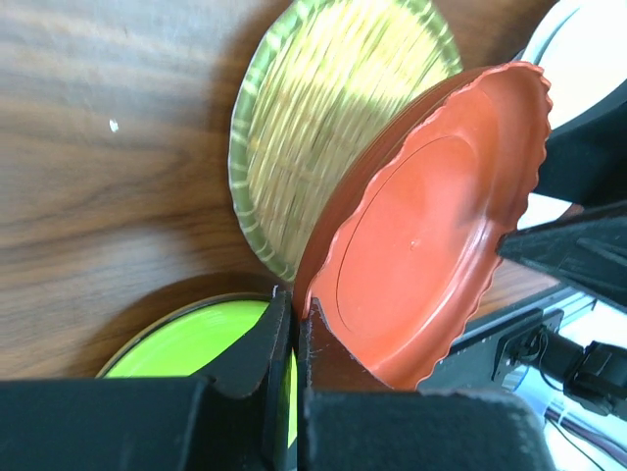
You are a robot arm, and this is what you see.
How far are point x=518, y=291 and the woven yellow plate at x=323, y=128 from each other?
416 mm
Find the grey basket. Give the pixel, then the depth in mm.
not visible
